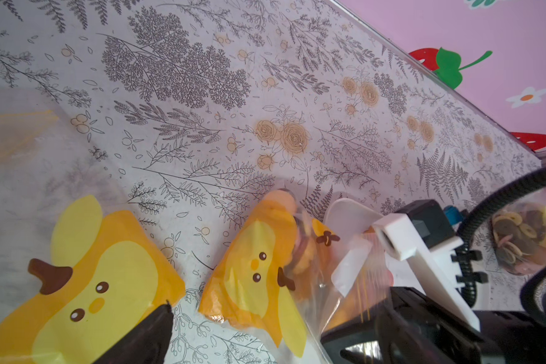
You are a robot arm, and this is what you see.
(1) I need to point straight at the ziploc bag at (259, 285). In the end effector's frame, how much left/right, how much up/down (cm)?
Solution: Shift 1.5 centimetres left and 6.4 centimetres down.
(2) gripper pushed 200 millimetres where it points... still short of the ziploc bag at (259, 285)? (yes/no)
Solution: no
